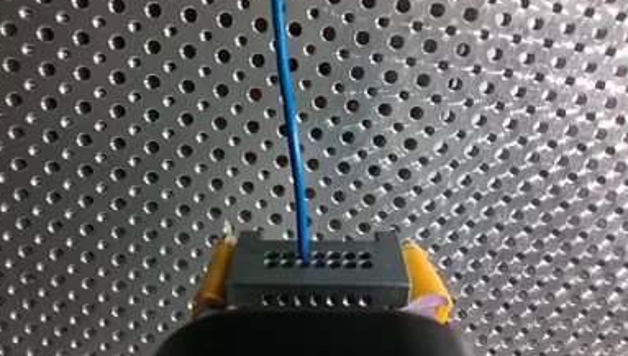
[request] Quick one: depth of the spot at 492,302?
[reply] Roughly 14.0 inches.
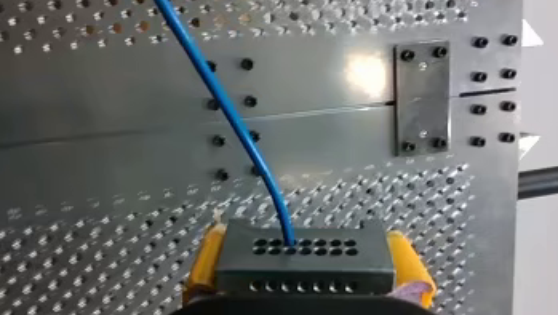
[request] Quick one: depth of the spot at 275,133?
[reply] Roughly 16.4 inches.
